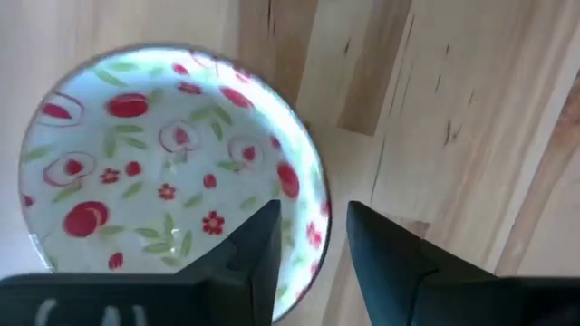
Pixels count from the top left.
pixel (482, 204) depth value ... 0.160 m
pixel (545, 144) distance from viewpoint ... 0.151 m
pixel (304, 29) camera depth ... 0.147 m
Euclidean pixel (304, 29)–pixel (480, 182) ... 0.124 m
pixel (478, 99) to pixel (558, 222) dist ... 0.083 m
